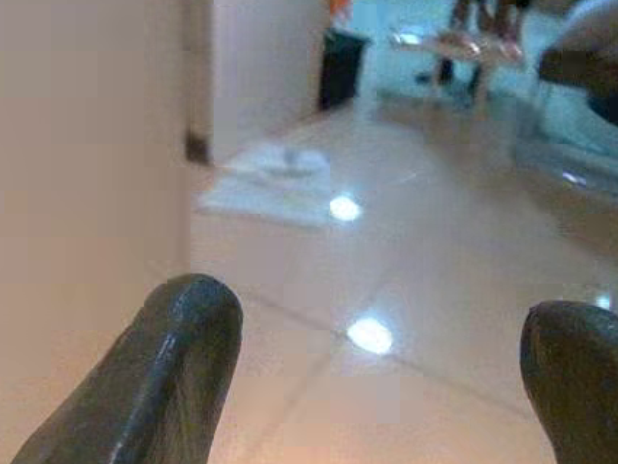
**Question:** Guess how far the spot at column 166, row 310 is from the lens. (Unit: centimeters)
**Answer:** 8.4 cm

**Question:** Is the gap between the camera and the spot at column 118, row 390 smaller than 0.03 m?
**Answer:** No

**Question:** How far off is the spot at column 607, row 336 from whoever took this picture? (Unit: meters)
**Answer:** 0.077 m

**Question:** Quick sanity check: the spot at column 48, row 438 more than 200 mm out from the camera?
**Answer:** No

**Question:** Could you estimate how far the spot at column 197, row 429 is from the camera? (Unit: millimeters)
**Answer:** 80 mm

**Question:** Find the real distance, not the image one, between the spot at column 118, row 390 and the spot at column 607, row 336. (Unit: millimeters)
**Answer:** 63 mm

